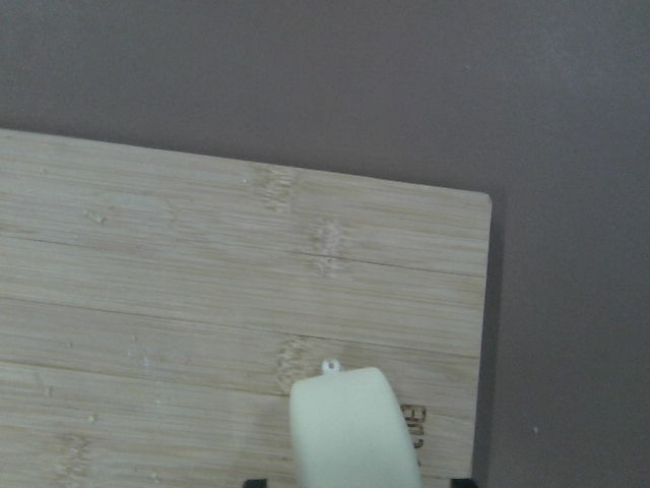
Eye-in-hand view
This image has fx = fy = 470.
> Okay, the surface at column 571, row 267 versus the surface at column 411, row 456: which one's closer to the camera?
The surface at column 411, row 456.
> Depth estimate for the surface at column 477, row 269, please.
0.185 m.
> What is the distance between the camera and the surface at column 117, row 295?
0.176 m.
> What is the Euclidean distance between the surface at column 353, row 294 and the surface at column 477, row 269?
0.050 m.
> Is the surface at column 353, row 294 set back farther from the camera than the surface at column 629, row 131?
No.
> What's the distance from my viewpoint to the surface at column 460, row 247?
0.186 m.
